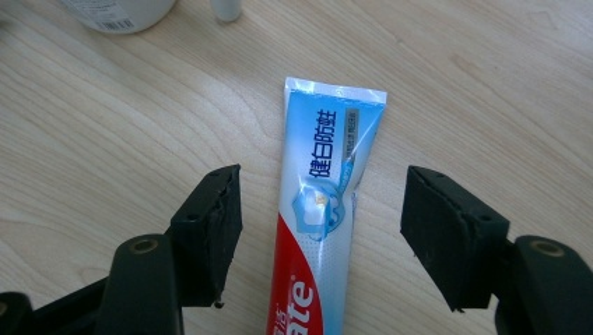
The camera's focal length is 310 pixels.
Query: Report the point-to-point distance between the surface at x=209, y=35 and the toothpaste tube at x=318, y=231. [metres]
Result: 0.133 meters
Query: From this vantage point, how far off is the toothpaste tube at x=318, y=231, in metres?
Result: 0.145 meters
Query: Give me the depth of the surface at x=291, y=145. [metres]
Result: 0.159 meters
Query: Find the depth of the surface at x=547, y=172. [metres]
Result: 0.188 meters
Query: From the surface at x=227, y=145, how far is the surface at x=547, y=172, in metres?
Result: 0.197 meters
